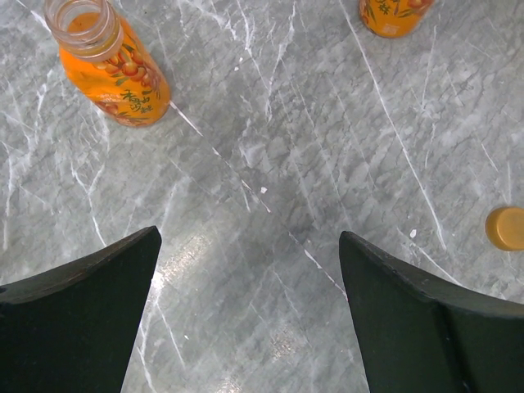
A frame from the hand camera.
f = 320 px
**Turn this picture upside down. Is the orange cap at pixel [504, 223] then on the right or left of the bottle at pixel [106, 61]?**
left

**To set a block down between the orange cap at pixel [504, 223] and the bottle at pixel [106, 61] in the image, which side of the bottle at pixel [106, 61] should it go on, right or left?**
right

